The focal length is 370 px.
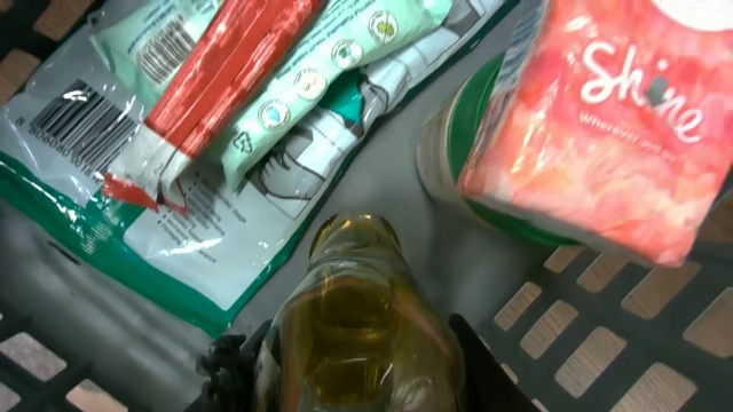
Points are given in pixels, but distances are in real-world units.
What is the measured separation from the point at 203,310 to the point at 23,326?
3.06 inches

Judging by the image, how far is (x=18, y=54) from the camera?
15.0cm

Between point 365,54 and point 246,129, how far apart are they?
0.187 feet

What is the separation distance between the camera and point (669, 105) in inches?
3.09

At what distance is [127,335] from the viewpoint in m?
0.18

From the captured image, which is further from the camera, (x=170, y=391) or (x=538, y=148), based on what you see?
(x=170, y=391)

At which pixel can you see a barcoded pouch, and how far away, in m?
[80,127], 0.159 m

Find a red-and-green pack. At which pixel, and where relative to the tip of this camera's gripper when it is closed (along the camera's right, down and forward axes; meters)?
(265, 57), offset (-0.038, -0.090, 0.045)

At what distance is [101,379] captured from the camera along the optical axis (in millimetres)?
174

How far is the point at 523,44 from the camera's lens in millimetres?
84

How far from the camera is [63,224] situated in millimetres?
160

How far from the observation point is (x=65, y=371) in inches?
6.53

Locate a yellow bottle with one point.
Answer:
(349,287)

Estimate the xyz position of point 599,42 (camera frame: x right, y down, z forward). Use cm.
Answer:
(4.8, -3.4, 7.6)

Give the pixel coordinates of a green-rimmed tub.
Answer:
[452, 150]

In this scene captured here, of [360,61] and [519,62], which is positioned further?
[360,61]

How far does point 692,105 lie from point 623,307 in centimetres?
8.4

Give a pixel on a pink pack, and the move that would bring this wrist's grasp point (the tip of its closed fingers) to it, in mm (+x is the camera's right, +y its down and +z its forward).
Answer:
(619, 127), offset (54, -50, -17)

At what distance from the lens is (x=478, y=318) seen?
0.619 ft

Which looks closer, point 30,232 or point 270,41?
point 270,41

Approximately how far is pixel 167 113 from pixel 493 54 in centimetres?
15.3

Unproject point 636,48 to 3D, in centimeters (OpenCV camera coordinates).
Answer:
(5.6, -3.3, 7.7)
